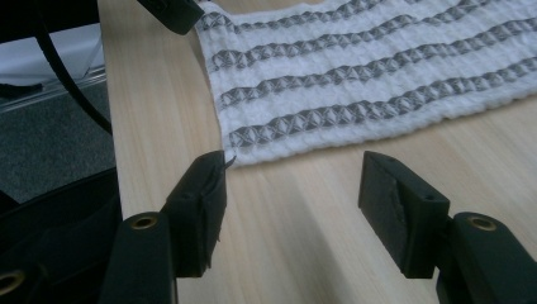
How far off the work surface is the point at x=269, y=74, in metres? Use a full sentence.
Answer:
The point at x=269, y=74 is 0.000m above the work surface.
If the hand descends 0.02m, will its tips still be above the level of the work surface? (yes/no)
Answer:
Yes.
